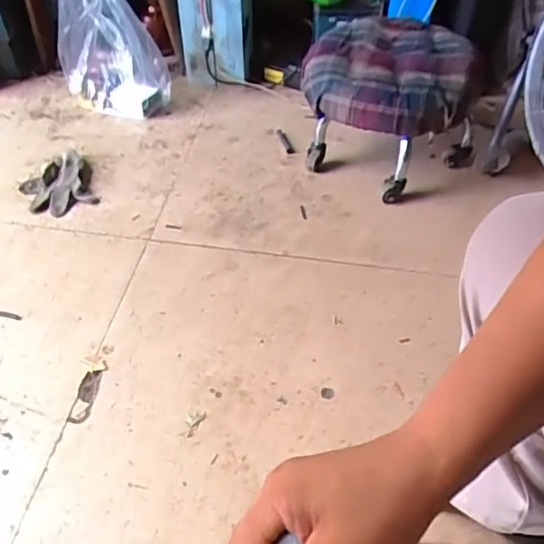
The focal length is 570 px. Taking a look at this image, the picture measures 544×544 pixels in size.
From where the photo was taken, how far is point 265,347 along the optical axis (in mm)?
897

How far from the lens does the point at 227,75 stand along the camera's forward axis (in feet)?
4.686

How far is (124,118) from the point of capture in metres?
1.371

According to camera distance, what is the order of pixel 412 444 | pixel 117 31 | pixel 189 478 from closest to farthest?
1. pixel 412 444
2. pixel 189 478
3. pixel 117 31

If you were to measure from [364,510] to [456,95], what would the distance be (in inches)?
35.72

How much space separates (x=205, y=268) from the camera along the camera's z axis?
1.019 m

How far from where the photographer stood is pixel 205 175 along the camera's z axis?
1222mm

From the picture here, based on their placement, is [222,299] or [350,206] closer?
[222,299]

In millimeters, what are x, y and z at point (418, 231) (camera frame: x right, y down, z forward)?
(280, -78, 1088)

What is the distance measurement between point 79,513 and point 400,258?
0.660 m

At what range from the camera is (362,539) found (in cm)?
27.1

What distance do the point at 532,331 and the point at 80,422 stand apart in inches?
26.78

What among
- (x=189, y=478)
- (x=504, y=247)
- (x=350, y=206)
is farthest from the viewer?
(x=350, y=206)

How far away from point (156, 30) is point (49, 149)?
501 mm

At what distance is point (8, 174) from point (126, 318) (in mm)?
497

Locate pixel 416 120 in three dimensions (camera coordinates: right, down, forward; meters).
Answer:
(0.260, -0.274, 1.028)

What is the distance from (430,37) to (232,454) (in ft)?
3.053

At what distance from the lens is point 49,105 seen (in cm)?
140.2

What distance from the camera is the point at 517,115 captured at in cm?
121.7

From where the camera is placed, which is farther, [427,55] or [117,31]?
[117,31]

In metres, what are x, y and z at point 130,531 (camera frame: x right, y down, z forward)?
(-0.176, 0.322, 0.709)

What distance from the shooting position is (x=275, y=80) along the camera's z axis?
4.795 feet
